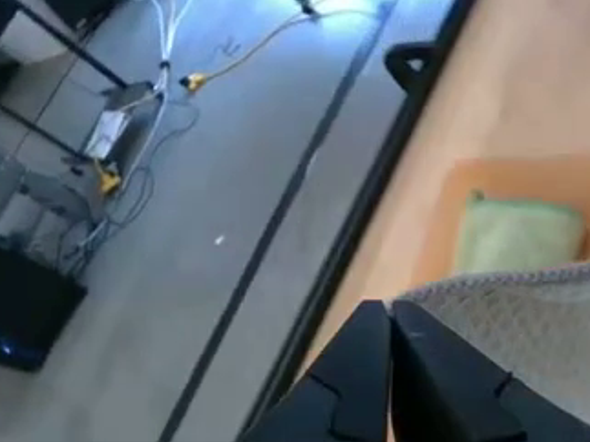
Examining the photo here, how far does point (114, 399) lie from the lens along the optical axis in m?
2.372

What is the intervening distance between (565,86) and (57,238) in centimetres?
310.5

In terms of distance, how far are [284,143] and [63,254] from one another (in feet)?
4.813

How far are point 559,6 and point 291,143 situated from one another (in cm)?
185.9

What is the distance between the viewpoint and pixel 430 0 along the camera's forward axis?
230.7 cm

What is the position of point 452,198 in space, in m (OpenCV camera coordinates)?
(0.149, -0.021, 0.553)

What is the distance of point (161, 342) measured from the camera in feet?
7.777

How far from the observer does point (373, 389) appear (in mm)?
70

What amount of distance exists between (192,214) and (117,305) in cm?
53.2

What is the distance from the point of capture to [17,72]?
13.015ft

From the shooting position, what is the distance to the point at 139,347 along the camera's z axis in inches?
96.42

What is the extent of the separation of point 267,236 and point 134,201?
3.675ft

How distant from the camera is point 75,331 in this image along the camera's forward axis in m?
2.795

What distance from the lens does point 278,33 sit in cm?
298.6

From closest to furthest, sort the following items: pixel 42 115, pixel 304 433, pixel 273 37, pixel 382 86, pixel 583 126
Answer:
pixel 304 433 → pixel 583 126 → pixel 382 86 → pixel 273 37 → pixel 42 115

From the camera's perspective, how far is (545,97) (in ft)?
1.892

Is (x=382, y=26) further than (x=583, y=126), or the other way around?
(x=382, y=26)

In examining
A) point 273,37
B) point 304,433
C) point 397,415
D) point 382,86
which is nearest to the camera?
point 304,433

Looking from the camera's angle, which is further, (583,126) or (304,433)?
(583,126)

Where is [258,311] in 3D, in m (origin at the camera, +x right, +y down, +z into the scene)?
(-0.125, 0.319, 2.084)

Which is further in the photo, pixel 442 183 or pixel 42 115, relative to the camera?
pixel 42 115

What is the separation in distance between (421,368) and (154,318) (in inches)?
98.67

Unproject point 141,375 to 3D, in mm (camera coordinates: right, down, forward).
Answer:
(-601, 610, 2351)
